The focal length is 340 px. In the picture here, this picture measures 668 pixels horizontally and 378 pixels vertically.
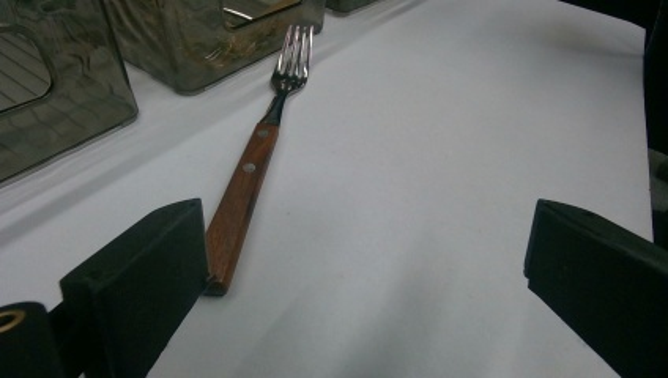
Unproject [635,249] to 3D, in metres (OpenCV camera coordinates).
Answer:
(0.055, 0.011, 0.061)

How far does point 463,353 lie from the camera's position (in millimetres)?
134

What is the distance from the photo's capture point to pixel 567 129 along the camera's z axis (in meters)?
0.25

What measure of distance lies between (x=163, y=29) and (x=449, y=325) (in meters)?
0.20

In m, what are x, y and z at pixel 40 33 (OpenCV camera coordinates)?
(-0.117, -0.062, 0.135)

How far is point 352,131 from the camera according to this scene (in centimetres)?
21.6

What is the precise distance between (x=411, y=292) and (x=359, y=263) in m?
0.03

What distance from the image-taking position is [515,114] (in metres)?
0.26

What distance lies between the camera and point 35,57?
13.8cm

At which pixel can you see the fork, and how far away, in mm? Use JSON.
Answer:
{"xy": [252, 166], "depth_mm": 170}

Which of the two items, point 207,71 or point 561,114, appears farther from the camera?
point 561,114

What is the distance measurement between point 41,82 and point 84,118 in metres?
0.03

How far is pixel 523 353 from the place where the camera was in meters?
0.14

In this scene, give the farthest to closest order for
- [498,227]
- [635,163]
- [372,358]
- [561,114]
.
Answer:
[561,114]
[635,163]
[498,227]
[372,358]

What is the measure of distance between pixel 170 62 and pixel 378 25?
0.674ft

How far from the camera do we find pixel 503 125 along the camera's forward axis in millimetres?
245

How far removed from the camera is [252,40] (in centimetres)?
23.3

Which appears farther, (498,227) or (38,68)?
(498,227)
